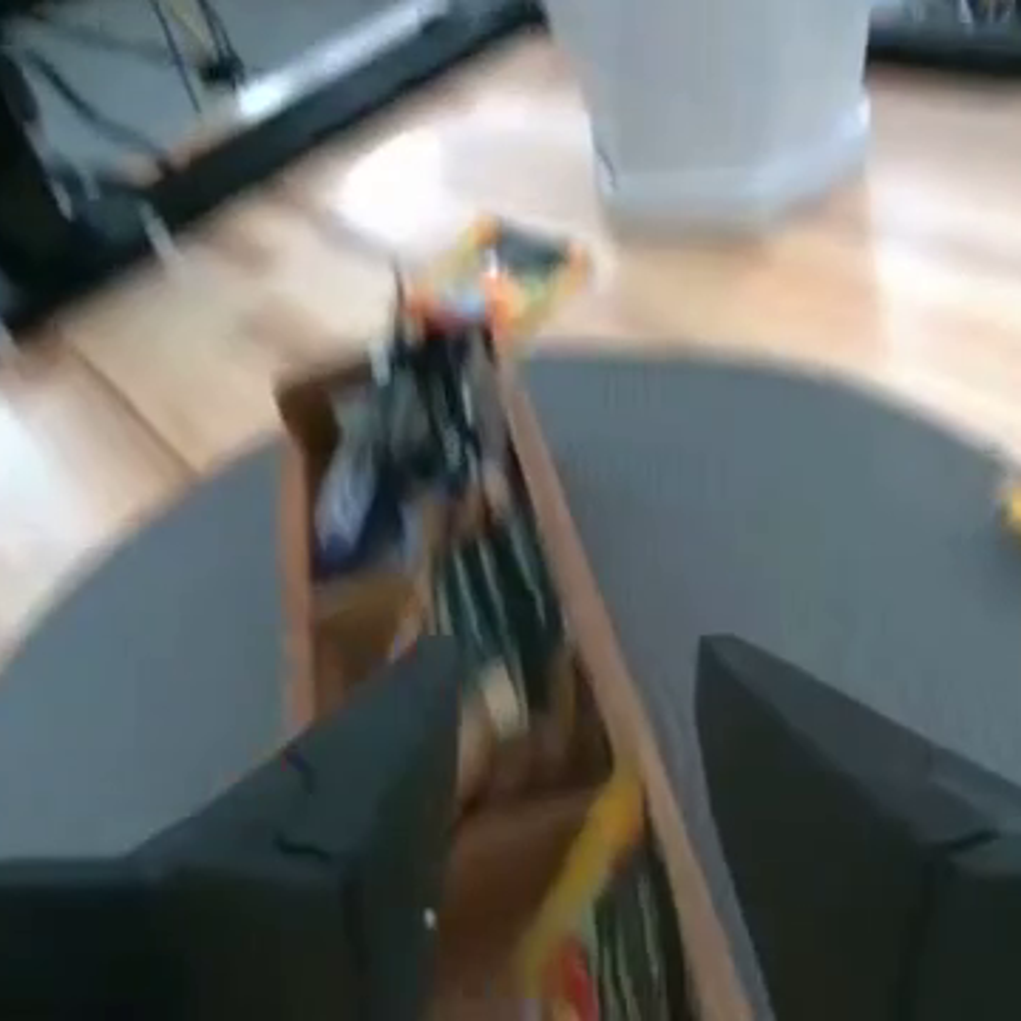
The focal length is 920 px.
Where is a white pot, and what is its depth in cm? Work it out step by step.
Position in the image: (724, 95)
Edge pixels: (591, 114), (866, 114)
Apparent span = 866 − 591 = 275 px
True span ≈ 11.7 cm
Distance from the camera = focal length × true span ÷ apparent span = 920 × 11.7 ÷ 275 = 39.1 cm
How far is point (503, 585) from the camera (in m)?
0.190
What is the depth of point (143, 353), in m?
0.471
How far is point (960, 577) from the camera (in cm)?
24.8
